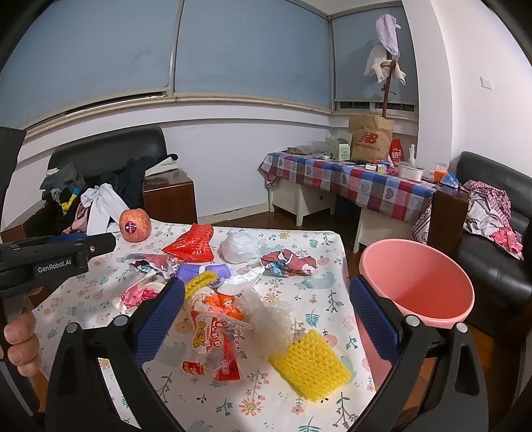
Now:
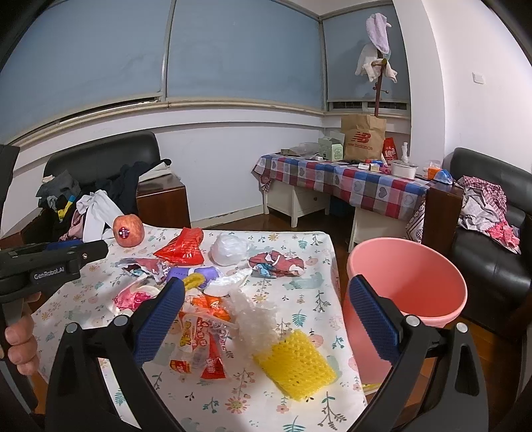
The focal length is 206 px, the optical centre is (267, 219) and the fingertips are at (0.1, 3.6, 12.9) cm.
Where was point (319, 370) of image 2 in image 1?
[335, 371]
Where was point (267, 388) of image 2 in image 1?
[282, 389]
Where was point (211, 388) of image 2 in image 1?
[225, 389]
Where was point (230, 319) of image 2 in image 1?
[244, 318]
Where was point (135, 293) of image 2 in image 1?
[143, 290]
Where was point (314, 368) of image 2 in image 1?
[329, 368]
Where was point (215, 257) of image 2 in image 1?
[226, 254]
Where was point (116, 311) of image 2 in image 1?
[123, 308]
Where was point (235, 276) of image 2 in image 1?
[249, 274]
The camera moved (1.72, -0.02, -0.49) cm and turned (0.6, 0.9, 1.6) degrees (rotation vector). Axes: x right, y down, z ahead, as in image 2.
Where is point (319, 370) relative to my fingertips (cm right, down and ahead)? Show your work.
Same point in image 1: (335, 371)
Lens distortion: too large to triangulate
Depth by eye ≈ 16.0 cm
Right of the camera ≈ 5.3 cm
Down from the camera ≈ 15.3 cm
From the fingertips = (right, down, depth) − fingertips = (5.3, 15.3, 16.0) − (0.1, 3.6, 12.9) = (5.2, 11.7, 3.1) cm
If I closed now, would that point be between the fingertips? no
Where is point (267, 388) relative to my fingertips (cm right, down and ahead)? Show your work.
Same point in image 1: (282, 389)
Lens distortion: too large to triangulate
Depth by eye ≈ 15.8 cm
Right of the camera ≈ 0.1 cm
Down from the camera ≈ 17.4 cm
From the fingertips = (right, down, depth) − fingertips = (0.1, 17.4, 15.8) − (0.1, 3.6, 12.9) = (0.0, 13.8, 2.9) cm
If I closed now, would that point be between the fingertips? no
